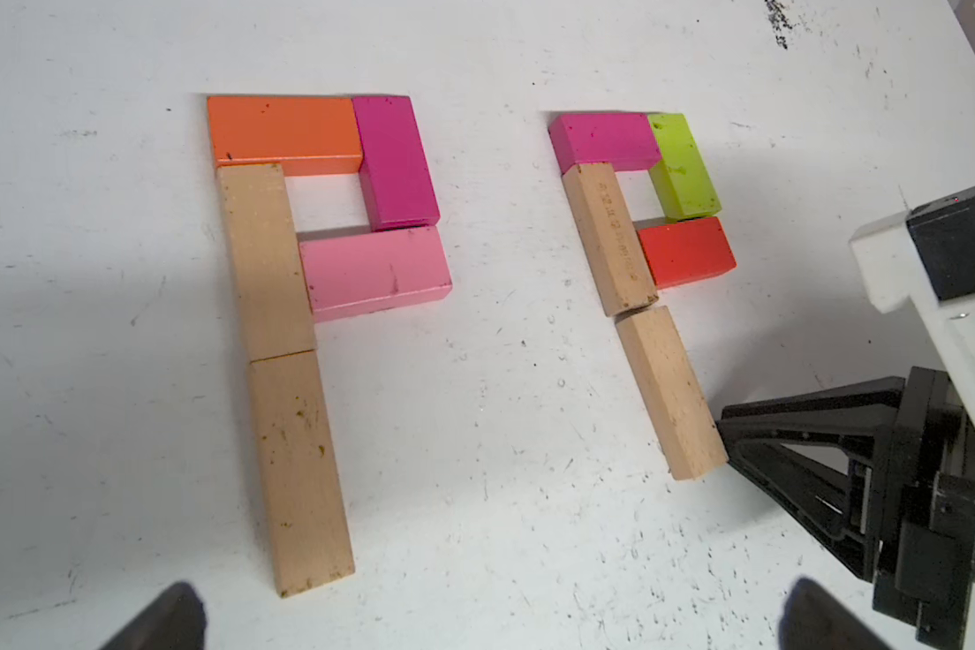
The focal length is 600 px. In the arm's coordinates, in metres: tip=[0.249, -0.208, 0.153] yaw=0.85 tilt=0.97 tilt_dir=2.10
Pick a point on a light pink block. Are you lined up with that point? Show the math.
Light pink block: at (375, 269)
Spot straight below the gripper: (333, 587)
Error right in the image ≈ 0.006 m
Error up in the image ≈ 0.110 m
Image right, in the arm's axes = (cos(yaw), sin(yaw)) = (cos(0.85), sin(0.85)) = (0.660, 0.751)
Image up, in the arm's axes = (-sin(yaw), cos(yaw)) = (-0.751, 0.660)
Move = error right × image right + error up × image up = 0.006 × (0.660, 0.751) + 0.110 × (-0.751, 0.660) = (-0.079, 0.077) m
Target = tip + move = (0.249, -0.208) + (-0.079, 0.077) = (0.170, -0.131) m
Distance to move = √((-0.079)² + 0.077²) = 0.110 m
Lined up (within 0.02 m)? 0.110 ≥ 0.02, so no
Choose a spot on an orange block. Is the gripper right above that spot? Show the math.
Orange block: at (283, 128)
Spot straight below the gripper: (333, 587)
Error right in the image ≈ -0.038 m
Error up in the image ≈ 0.163 m
Image right, in the arm's axes = (cos(yaw), sin(yaw)) = (cos(0.85), sin(0.85)) = (0.660, 0.751)
Image up, in the arm's axes = (-sin(yaw), cos(yaw)) = (-0.751, 0.660)
Move = error right × image right + error up × image up = -0.038 × (0.660, 0.751) + 0.163 × (-0.751, 0.660) = (-0.147, 0.079) m
Target = tip + move = (0.249, -0.208) + (-0.147, 0.079) = (0.102, -0.129) m
Distance to move = √((-0.147)² + 0.079²) = 0.167 m
Lined up (within 0.02 m)? 0.167 ≥ 0.02, so no
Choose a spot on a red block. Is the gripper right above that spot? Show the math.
Red block: at (687, 247)
Spot straight below the gripper: (333, 587)
Error right in the image ≈ 0.173 m
Error up in the image ≈ 0.152 m
Image right, in the arm's axes = (cos(yaw), sin(yaw)) = (cos(0.85), sin(0.85)) = (0.660, 0.751)
Image up, in the arm's axes = (-sin(yaw), cos(yaw)) = (-0.751, 0.660)
Move = error right × image right + error up × image up = 0.173 × (0.660, 0.751) + 0.152 × (-0.751, 0.660) = (0.000, 0.230) m
Target = tip + move = (0.249, -0.208) + (0.000, 0.230) = (0.249, 0.022) m
Distance to move = √(0.000² + 0.230²) = 0.230 m
Lined up (within 0.02 m)? 0.230 ≥ 0.02, so no
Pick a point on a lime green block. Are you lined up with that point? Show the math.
Lime green block: at (683, 168)
Spot straight below the gripper: (333, 587)
Error right in the image ≈ 0.176 m
Error up in the image ≈ 0.198 m
Image right, in the arm's axes = (cos(yaw), sin(yaw)) = (cos(0.85), sin(0.85)) = (0.660, 0.751)
Image up, in the arm's axes = (-sin(yaw), cos(yaw)) = (-0.751, 0.660)
Move = error right × image right + error up × image up = 0.176 × (0.660, 0.751) + 0.198 × (-0.751, 0.660) = (-0.033, 0.263) m
Target = tip + move = (0.249, -0.208) + (-0.033, 0.263) = (0.216, 0.055) m
Distance to move = √((-0.033)² + 0.263²) = 0.265 m
Lined up (within 0.02 m)? 0.265 ≥ 0.02, so no
